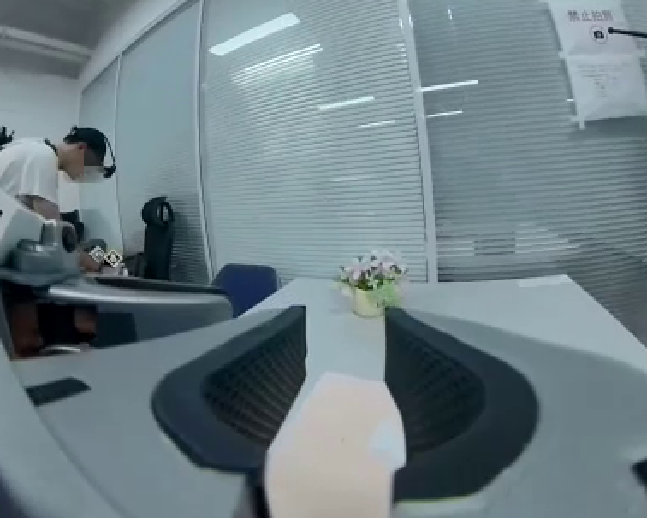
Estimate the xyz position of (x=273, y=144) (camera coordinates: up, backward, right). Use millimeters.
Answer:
(465, -989, -219)

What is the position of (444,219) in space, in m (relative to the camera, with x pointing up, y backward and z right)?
(0.117, -0.804, 0.402)

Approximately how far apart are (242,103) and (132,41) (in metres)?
1.46

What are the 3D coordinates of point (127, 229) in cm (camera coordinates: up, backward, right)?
(13.5, -172.1, -147.2)

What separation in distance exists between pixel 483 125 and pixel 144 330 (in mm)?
910

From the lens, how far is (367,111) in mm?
790

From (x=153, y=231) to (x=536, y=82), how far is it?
185.8cm

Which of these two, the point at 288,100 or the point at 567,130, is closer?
the point at 567,130

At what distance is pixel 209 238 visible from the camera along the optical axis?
130.1cm

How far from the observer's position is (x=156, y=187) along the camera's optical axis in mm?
1424

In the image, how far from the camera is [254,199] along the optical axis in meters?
1.11

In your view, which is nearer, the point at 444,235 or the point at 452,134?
the point at 452,134

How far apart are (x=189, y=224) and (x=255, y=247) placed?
474 mm

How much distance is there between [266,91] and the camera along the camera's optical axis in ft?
3.06

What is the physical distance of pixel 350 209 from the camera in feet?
3.05

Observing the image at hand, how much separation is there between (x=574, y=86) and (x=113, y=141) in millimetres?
2763

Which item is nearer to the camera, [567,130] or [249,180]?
[567,130]

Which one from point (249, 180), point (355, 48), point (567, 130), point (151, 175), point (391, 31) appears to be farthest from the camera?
point (151, 175)

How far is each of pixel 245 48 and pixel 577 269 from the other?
162.5cm

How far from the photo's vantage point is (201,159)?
1182 mm

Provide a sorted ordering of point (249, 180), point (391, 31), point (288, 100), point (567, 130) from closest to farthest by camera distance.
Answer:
point (567, 130) < point (391, 31) < point (288, 100) < point (249, 180)

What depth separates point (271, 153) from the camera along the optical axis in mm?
1005

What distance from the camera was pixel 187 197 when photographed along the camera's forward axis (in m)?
1.30
